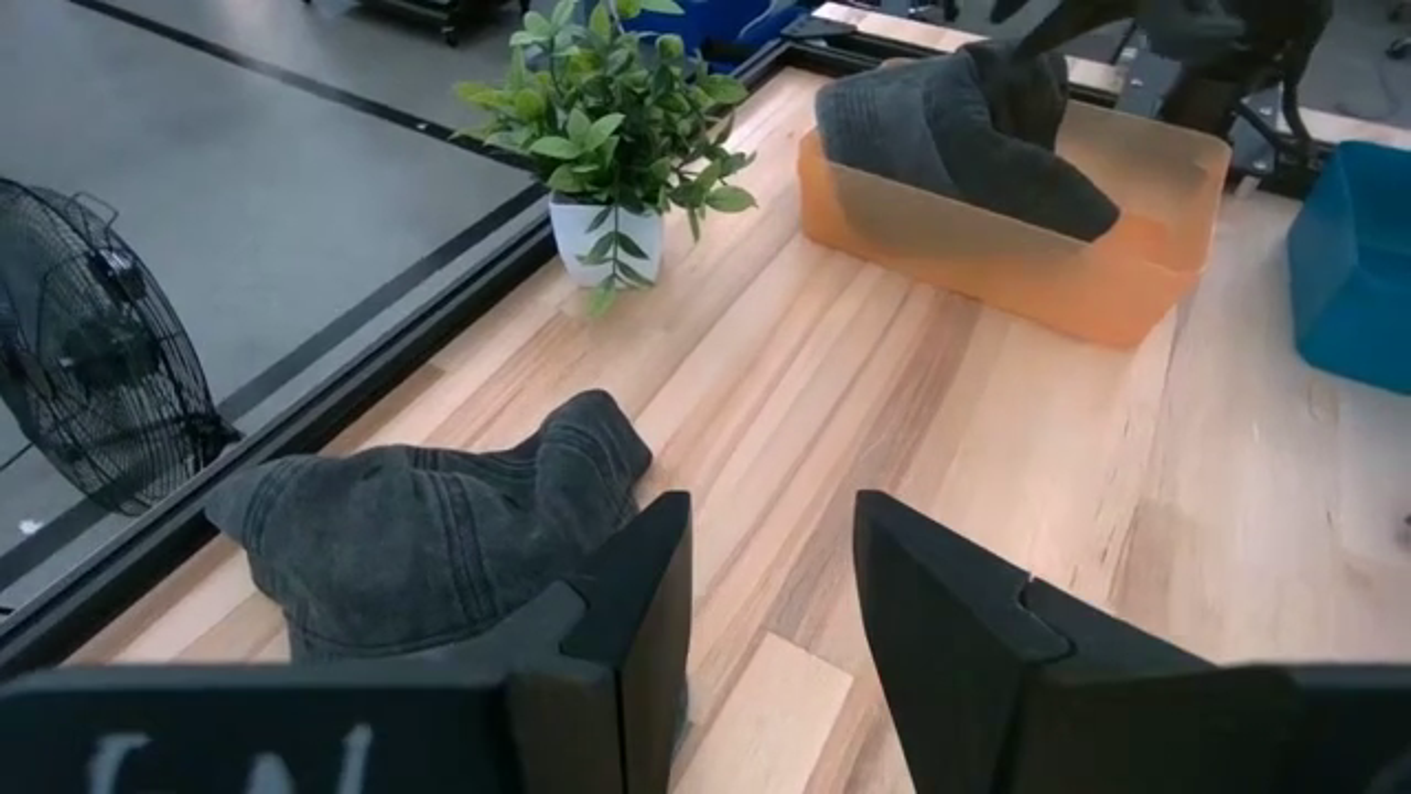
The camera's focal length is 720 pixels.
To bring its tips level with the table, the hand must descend 209mm.
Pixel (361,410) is 0mm above the table.
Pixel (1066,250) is 62mm above the table.
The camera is 303mm above the table.
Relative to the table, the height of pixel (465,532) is 59mm.
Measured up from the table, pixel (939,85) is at 117mm.
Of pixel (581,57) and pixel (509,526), pixel (509,526) is lower.
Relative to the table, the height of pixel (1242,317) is 0mm.
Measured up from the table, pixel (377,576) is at 57mm.
